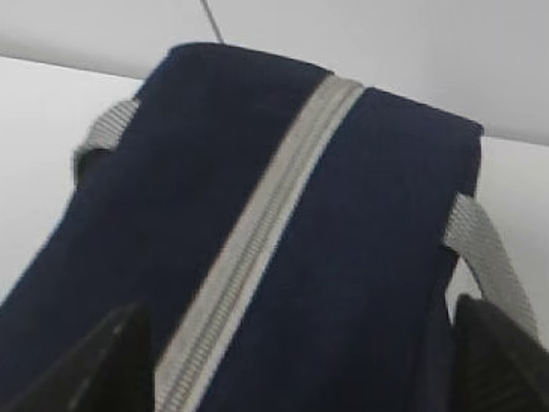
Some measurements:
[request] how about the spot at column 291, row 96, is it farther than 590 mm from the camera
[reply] No
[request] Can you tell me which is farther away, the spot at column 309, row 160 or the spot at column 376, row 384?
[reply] The spot at column 309, row 160
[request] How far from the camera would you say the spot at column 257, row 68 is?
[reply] 266 mm
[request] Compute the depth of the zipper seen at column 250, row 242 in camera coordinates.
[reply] 221 mm
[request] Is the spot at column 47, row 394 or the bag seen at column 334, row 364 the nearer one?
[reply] The spot at column 47, row 394
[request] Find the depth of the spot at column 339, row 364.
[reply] 196 mm
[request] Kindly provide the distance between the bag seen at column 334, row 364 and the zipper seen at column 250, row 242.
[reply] 46 mm
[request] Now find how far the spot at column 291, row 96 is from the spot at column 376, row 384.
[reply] 112 mm
